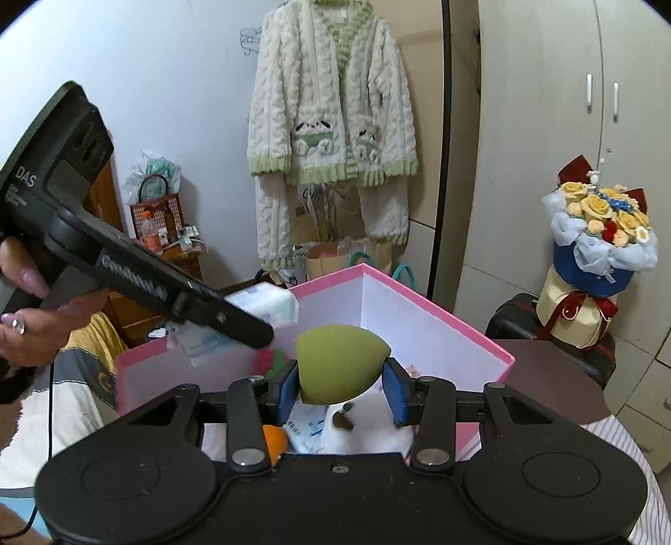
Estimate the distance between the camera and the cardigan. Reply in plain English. Relative to the camera, the cardigan sits at a depth of 79.6 cm.
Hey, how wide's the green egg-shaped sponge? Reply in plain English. The width across the green egg-shaped sponge works out to 4.1 cm.
